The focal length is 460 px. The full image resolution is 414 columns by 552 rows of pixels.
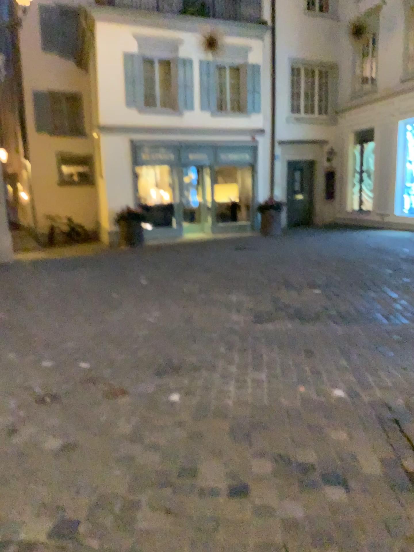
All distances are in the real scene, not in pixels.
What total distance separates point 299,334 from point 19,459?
2.54 metres

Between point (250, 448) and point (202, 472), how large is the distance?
29 centimetres

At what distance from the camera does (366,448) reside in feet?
7.45

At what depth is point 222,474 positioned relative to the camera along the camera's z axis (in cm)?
211

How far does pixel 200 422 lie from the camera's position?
2553 mm

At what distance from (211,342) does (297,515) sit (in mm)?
2123

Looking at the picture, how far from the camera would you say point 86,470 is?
2.17 metres

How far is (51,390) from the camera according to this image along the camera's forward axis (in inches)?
119

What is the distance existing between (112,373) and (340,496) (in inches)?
72.6

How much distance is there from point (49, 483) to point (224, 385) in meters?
1.26

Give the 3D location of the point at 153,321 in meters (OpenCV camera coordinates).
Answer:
(-0.53, 0.52, 4.64)

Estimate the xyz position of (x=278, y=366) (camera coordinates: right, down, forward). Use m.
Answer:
(0.52, 0.69, 3.32)

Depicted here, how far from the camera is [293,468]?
7.01ft

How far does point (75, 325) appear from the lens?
4.55 metres

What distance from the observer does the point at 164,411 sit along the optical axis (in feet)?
8.83

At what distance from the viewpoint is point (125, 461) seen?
7.31ft

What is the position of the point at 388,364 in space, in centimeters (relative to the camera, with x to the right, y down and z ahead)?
(131, 68, 332)
